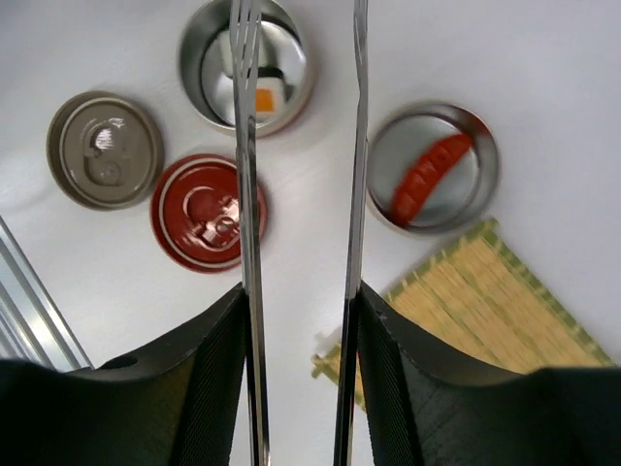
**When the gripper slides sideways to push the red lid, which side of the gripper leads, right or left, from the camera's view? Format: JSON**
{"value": "left"}

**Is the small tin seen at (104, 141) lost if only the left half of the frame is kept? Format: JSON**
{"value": "no"}

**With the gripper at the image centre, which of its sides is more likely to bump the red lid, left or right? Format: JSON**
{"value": "left"}

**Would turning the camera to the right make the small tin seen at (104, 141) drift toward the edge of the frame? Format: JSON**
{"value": "yes"}

